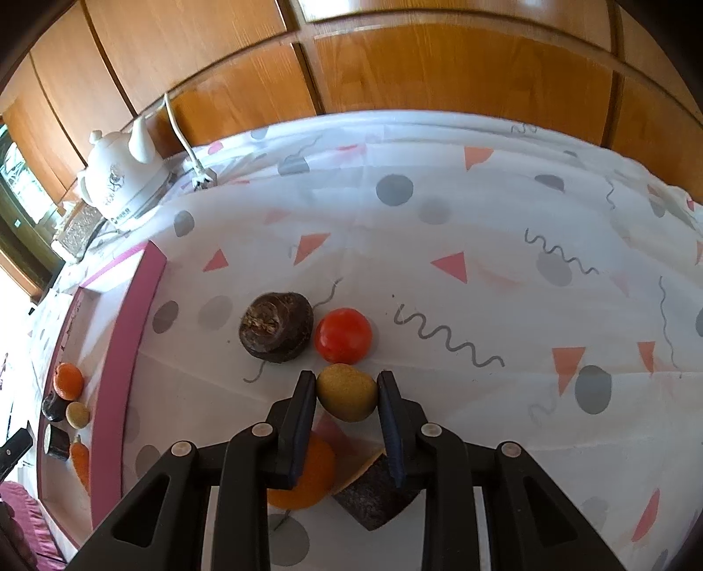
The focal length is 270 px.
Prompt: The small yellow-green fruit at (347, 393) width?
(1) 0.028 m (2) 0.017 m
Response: (1) 0.028 m

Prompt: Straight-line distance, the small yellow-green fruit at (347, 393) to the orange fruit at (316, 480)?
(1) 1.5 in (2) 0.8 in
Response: (1) 1.5 in

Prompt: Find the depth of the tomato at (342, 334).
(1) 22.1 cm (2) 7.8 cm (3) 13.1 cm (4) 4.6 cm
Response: (3) 13.1 cm

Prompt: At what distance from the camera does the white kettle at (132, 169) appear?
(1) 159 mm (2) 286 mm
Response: (2) 286 mm

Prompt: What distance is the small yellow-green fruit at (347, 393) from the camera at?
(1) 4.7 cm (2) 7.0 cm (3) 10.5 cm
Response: (3) 10.5 cm

